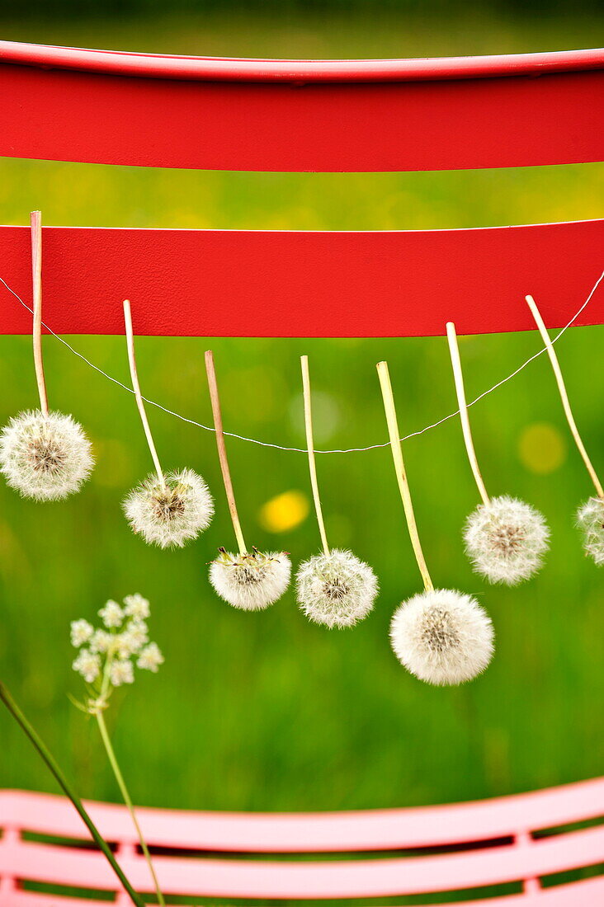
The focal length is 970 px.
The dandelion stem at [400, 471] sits 370 mm from the camera.
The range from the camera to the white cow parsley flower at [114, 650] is 420 mm.
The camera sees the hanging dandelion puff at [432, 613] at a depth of 379 mm.
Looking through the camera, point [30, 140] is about 433 mm away.
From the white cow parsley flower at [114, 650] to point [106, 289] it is 155 mm.
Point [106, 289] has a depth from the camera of 415 mm.
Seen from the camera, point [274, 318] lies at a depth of 427 mm.
